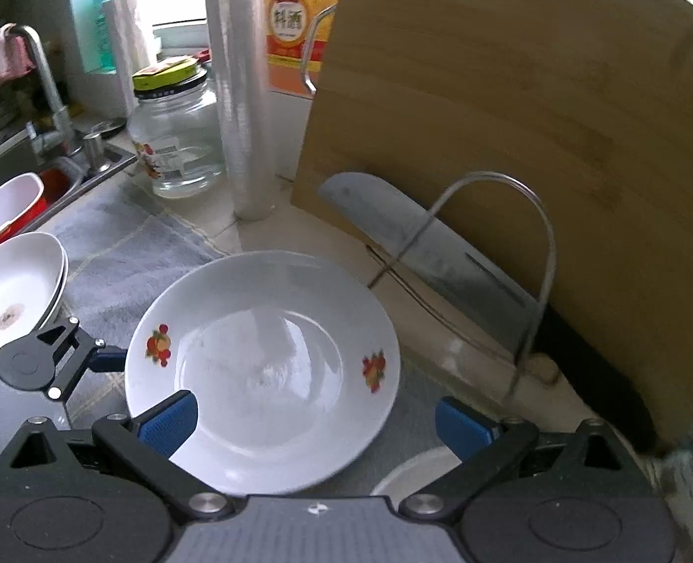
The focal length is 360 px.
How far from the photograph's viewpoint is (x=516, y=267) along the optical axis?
0.198 metres

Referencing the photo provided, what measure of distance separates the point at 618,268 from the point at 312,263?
21.2 cm

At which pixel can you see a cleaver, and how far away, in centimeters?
(429, 258), 23.3 centimeters

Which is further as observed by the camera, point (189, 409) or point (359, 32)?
point (359, 32)

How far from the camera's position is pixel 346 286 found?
0.269 m

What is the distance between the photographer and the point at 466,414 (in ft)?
0.351

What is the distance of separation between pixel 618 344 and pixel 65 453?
0.260 meters

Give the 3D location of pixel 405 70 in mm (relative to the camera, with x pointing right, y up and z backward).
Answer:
(39, 132, -202)

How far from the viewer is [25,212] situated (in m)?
0.367

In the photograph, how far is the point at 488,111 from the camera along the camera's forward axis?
0.185m

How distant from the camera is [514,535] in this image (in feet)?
0.141

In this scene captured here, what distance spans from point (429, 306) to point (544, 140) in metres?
0.164

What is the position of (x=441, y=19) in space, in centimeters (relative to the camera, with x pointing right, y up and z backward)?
(6.0, 15.9, -17.6)

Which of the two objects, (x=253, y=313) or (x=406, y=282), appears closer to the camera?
(x=253, y=313)

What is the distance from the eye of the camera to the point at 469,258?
21.2 cm

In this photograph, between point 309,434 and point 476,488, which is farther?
point 309,434

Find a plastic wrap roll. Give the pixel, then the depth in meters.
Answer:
(241, 94), 0.272 meters

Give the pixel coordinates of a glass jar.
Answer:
(175, 134)

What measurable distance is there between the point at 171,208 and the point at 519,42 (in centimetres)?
36.7

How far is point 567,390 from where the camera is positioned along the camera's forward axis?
0.249 meters

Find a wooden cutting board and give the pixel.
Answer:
(552, 118)

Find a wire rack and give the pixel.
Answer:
[550,253]
